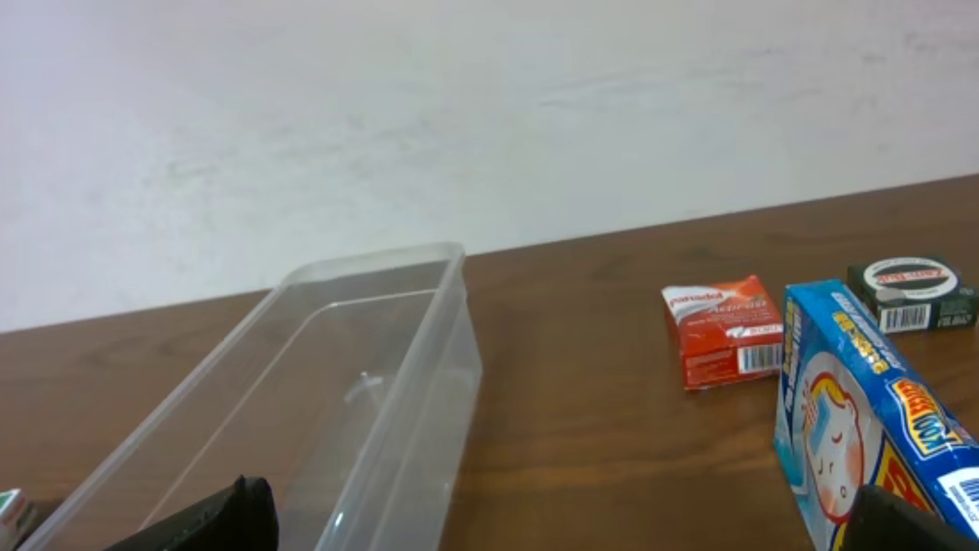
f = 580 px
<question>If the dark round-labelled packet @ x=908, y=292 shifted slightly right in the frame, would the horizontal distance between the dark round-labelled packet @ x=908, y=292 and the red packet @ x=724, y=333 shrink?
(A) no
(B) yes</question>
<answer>A</answer>
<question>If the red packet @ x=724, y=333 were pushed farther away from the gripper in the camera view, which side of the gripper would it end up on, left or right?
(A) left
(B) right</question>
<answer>B</answer>
